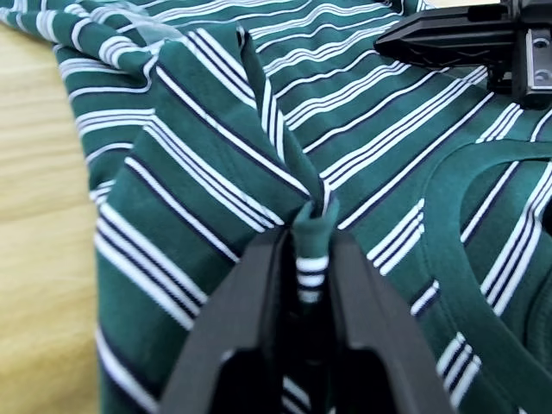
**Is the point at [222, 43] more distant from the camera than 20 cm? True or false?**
False.

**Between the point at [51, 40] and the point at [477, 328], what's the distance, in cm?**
Approximately 22.4 cm.

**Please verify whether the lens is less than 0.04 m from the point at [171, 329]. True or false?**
False.

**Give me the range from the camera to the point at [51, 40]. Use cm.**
Approximately 12.9 cm.

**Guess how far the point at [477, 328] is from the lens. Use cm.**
Approximately 8.6 cm.

